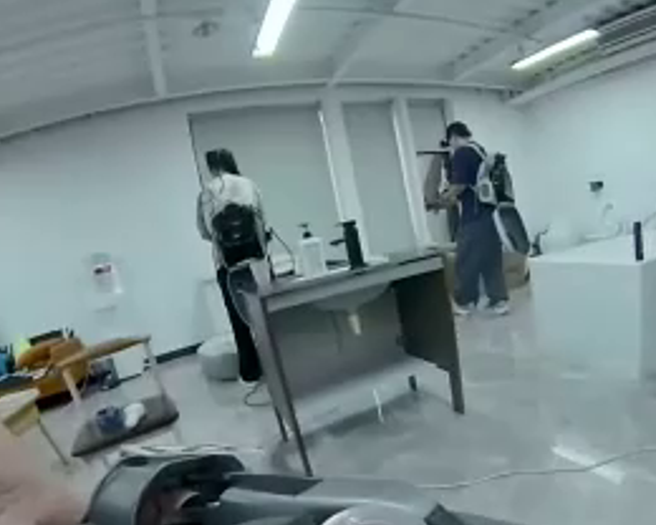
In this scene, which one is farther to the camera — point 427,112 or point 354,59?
point 427,112

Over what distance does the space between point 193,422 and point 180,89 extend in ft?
11.19

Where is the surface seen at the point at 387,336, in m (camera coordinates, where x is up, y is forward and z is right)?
(-0.393, 1.976, 0.312)

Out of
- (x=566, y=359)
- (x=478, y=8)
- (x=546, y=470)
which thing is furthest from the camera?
(x=478, y=8)

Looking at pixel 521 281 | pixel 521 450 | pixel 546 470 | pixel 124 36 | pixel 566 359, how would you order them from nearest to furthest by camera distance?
pixel 546 470 < pixel 521 450 < pixel 566 359 < pixel 124 36 < pixel 521 281

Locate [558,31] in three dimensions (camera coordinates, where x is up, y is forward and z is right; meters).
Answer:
(2.745, 3.668, 2.514)

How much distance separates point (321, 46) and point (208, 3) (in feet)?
5.01

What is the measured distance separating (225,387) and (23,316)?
260.3cm

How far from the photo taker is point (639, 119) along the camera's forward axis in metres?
3.89

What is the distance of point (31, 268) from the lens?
3607 millimetres

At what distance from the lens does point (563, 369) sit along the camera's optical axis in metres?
1.76

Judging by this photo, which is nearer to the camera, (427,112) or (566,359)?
(566,359)

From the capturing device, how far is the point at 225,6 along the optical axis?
2938 millimetres

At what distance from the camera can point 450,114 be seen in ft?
17.16

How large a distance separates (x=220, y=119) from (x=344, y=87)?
162.3 centimetres

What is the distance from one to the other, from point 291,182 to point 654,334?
13.357ft

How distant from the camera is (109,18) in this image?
2.63 metres

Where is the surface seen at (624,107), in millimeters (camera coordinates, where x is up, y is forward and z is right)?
(2188, 4057, 3753)

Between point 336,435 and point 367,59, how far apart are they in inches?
171.50

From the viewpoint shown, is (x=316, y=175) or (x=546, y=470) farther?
(x=316, y=175)

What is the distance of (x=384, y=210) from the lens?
5.13 metres

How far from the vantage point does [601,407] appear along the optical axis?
4.286ft

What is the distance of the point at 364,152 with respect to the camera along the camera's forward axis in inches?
199.40
